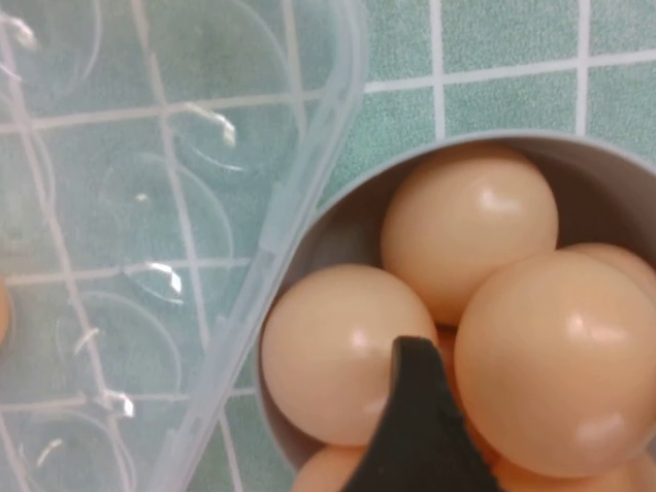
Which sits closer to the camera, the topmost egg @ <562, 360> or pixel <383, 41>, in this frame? The topmost egg @ <562, 360>.
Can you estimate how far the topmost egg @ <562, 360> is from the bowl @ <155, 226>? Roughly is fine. 0.12 m.
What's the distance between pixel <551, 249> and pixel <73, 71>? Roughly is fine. 0.13 m.
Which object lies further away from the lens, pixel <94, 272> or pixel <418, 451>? Pixel <94, 272>.
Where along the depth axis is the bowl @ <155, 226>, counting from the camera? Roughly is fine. 0.19 m.
